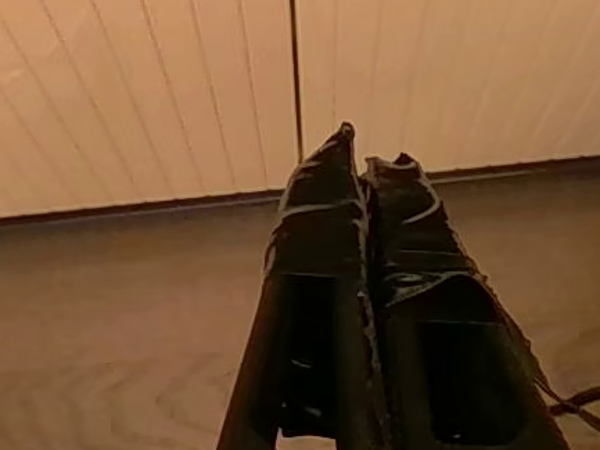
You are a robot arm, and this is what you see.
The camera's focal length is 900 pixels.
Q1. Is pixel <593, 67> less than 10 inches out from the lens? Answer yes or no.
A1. no

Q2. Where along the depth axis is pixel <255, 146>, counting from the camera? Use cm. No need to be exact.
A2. 60

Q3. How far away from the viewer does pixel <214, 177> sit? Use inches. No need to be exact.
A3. 26

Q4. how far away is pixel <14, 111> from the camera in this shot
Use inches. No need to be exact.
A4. 20

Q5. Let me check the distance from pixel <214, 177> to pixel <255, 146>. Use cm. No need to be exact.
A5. 6

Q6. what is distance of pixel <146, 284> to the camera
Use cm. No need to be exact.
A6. 88

